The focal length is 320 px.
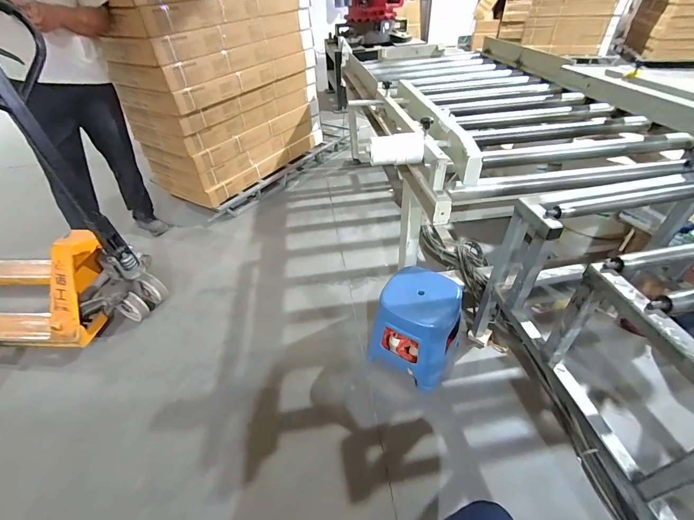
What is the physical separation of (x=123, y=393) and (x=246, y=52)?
76.60 inches

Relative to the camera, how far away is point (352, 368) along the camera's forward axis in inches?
50.82

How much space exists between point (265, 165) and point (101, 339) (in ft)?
4.786

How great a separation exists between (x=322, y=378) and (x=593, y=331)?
114.9cm

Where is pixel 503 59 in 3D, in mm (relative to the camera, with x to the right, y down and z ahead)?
(1099, -1406, 2263)

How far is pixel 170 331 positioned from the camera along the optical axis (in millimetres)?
1489

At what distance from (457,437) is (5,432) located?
1631 mm

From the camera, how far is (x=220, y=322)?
1502mm

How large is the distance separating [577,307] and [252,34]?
2218mm

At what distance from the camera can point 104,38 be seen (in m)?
1.617

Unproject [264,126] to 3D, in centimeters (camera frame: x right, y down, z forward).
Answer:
(-58.1, -94.3, 228.0)

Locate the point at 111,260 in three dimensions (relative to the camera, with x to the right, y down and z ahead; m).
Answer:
(-0.973, 0.003, 1.333)

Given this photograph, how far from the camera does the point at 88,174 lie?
1794mm

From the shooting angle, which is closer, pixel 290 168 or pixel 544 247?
pixel 544 247

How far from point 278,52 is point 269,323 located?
1.831 metres

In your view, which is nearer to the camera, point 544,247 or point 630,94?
point 544,247

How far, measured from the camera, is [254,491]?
3.227 ft

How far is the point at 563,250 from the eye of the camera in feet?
5.234

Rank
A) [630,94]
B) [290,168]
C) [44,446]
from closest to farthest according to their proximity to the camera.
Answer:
[44,446]
[630,94]
[290,168]

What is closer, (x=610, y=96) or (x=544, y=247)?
(x=544, y=247)

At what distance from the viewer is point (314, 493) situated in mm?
878

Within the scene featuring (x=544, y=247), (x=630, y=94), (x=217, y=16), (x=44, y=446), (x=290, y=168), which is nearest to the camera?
(x=544, y=247)

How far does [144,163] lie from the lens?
7.426ft
